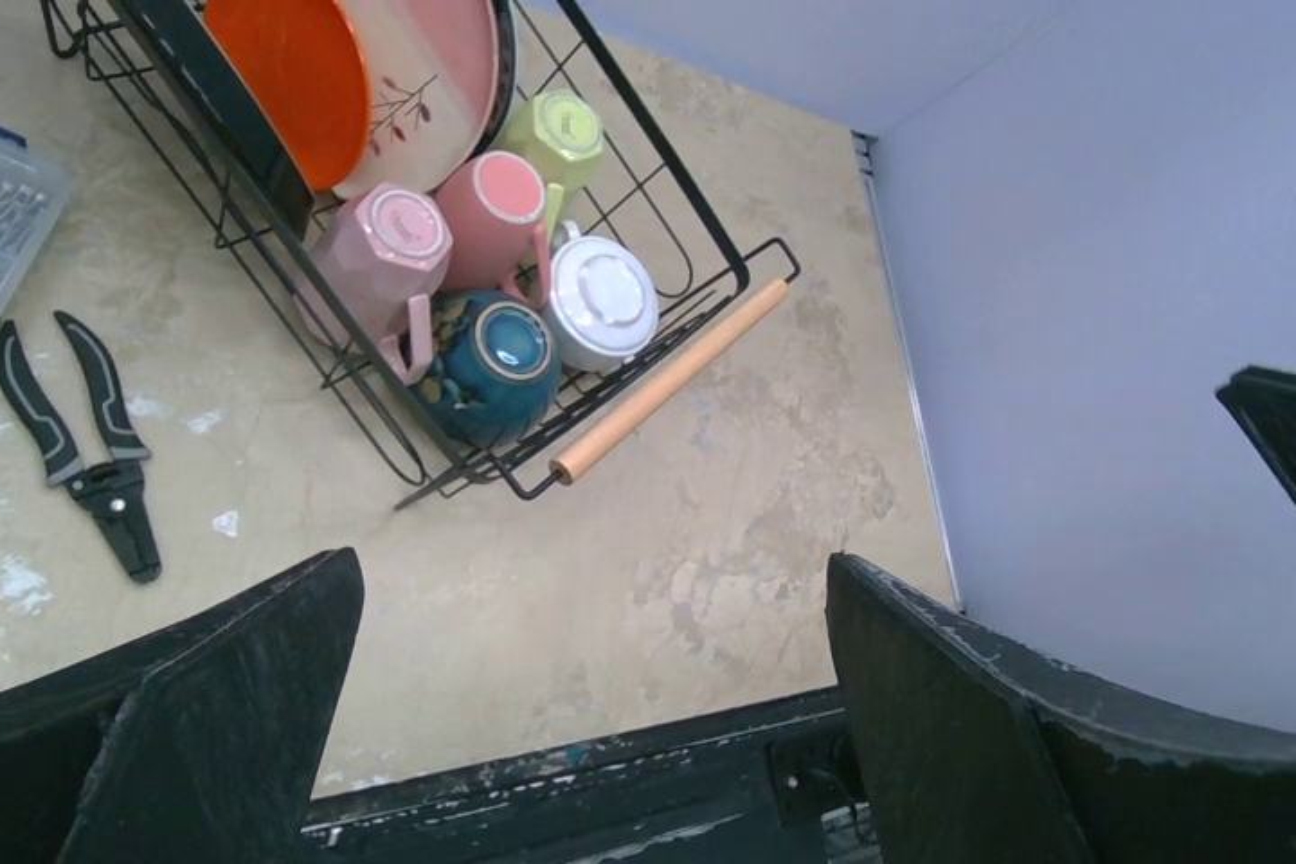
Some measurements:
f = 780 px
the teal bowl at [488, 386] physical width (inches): 3.5
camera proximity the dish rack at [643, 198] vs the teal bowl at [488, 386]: teal bowl
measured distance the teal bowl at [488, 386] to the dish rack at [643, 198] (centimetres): 34.7
